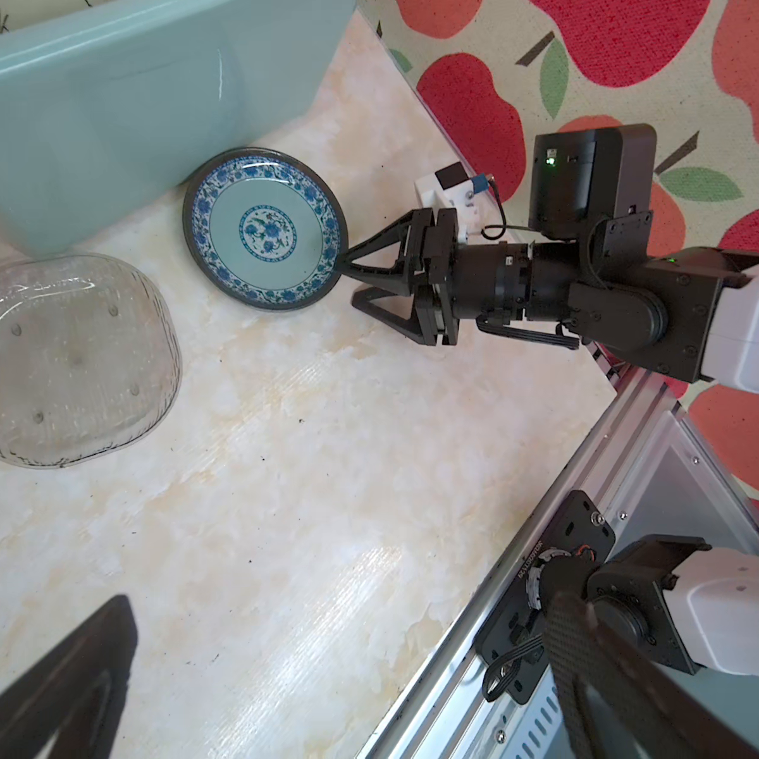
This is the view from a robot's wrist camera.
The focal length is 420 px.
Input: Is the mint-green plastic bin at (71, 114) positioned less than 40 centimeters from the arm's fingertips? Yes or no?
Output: yes
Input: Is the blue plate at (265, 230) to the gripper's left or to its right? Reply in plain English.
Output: Relative to the gripper, the blue plate is on the left.
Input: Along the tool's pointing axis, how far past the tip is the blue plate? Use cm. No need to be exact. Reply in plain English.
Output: In the gripper's forward direction, the gap from the tips to the blue plate measures 35 centimeters.
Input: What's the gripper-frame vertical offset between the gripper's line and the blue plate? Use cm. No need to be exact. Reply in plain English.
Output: On the wrist cam picture, the blue plate is away from where the fingers aim, vertically, by 2 centimeters up.
